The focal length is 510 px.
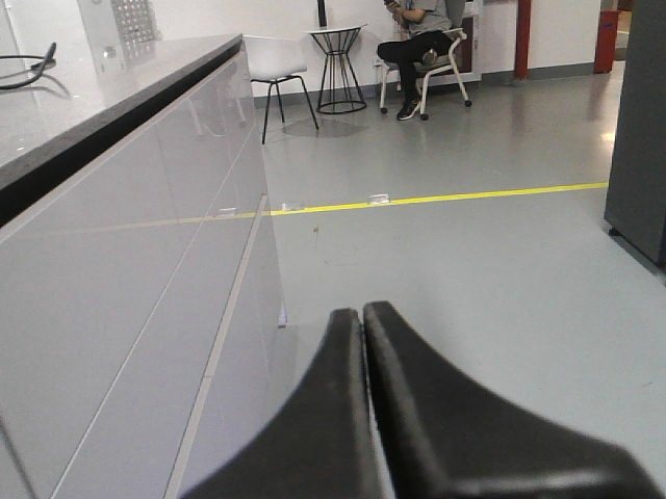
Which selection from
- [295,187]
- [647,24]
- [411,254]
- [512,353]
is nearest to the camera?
[512,353]

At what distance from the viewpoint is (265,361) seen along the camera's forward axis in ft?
4.093

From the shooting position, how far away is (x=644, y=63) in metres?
1.677

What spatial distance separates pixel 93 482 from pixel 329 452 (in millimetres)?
452

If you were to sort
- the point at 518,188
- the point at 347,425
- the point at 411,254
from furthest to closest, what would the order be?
the point at 518,188, the point at 411,254, the point at 347,425

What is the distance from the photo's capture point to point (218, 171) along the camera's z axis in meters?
0.932

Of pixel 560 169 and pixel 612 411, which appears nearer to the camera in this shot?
pixel 612 411

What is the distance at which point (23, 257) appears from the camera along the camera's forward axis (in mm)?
364

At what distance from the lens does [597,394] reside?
127.4 centimetres

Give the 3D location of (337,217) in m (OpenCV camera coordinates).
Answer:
(0.077, -0.035, 2.418)

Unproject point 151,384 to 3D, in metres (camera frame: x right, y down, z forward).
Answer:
(-0.184, 0.173, 0.560)

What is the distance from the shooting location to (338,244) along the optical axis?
2155 millimetres

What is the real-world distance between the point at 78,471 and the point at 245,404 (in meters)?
0.614

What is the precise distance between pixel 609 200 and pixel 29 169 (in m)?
2.074

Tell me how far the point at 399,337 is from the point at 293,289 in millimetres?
1797

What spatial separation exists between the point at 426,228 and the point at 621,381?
1.028 m

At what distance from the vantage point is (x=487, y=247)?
6.565ft

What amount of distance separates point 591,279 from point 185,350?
1508 millimetres

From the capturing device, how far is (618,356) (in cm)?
139.1

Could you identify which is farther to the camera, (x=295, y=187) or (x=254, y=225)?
(x=295, y=187)

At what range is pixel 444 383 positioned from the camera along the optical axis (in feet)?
0.256

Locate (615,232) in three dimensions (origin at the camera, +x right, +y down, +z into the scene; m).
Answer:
(1.129, 0.028, 1.994)
